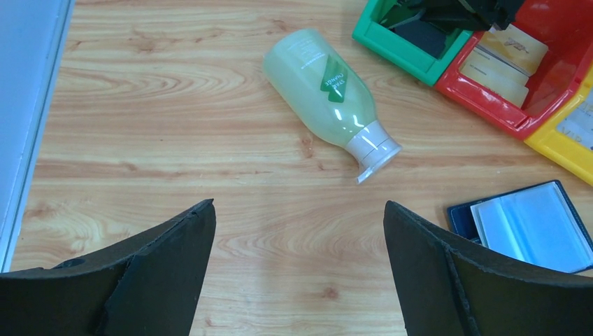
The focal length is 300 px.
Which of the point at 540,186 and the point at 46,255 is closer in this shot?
the point at 46,255

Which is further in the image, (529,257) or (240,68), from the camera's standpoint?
(240,68)

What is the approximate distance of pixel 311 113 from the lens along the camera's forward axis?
0.330 m

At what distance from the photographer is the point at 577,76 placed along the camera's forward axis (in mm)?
315

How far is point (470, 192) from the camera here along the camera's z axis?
358mm

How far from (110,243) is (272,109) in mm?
241

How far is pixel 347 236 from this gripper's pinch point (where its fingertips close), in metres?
0.206

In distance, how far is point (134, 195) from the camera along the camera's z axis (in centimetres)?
34.8

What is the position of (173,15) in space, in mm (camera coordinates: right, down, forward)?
(-180, -217, 418)

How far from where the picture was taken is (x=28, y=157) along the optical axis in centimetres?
36.3

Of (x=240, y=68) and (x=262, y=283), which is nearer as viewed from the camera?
(x=262, y=283)

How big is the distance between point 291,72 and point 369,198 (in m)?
0.168

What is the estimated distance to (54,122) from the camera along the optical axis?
37.1 cm

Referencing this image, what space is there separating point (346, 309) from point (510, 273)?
0.281m

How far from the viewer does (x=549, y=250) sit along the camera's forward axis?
32.8 centimetres

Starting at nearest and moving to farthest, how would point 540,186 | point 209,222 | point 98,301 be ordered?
point 98,301
point 209,222
point 540,186

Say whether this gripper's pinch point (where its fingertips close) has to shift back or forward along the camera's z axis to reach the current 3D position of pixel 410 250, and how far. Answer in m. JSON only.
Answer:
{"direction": "back", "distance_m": 0.038}

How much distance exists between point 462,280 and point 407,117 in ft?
1.093

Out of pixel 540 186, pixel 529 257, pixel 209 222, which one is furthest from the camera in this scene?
pixel 540 186

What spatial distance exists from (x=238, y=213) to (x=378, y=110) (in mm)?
215

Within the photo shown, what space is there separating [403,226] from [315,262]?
227 mm

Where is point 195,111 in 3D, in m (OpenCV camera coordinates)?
(-0.134, -0.075, 0.379)

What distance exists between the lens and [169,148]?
1.198ft

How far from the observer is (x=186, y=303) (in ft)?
0.364

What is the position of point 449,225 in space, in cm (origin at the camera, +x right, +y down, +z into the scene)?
(16.9, 6.3, 34.6)

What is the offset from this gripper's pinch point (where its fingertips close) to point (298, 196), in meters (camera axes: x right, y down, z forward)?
(-0.003, 0.012, 0.203)

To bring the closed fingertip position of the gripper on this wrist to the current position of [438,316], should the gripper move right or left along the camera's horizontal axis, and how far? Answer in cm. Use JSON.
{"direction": "right", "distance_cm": 4.2}
